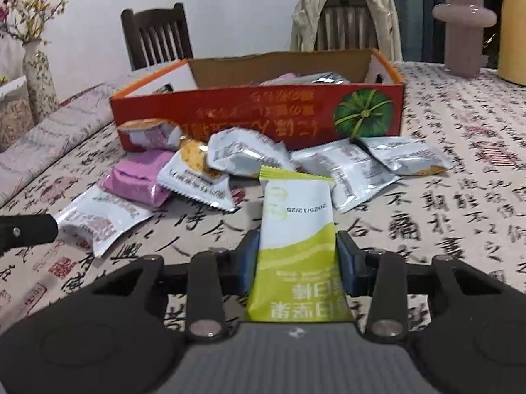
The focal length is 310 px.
How long do you think the white foil snack packet near [238, 151] is? Measure in cm. No need to be exact. Answer in JSON.
Answer: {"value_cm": 7}
Compute the depth of the green-and-white snack bar packet near [297, 285] in camera coordinates. Measure in cm. No need to be exact. Answer in JSON.
Answer: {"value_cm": 11}
Between the red cardboard box near [214, 94] and the white foil snack packet near [238, 151], what's closest to the camera? Answer in JSON.
Answer: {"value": "white foil snack packet"}
